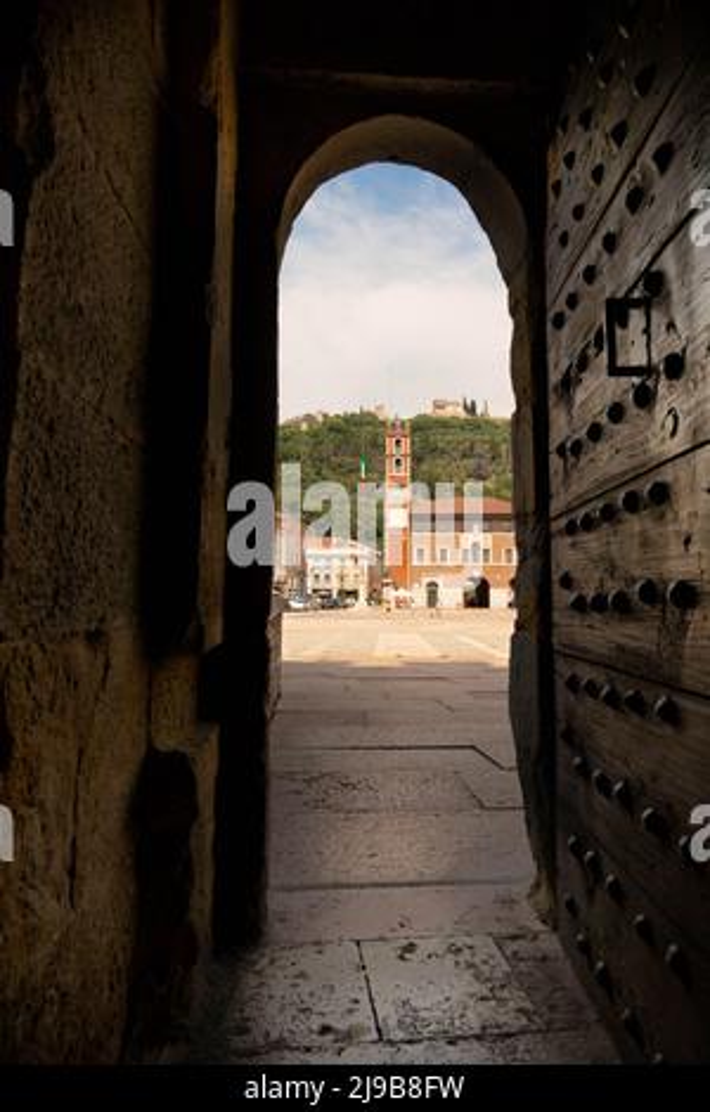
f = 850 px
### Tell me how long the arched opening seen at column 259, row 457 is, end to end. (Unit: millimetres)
Roughly 3634 millimetres

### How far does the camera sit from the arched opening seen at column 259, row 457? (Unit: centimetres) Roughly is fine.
Roughly 362 centimetres

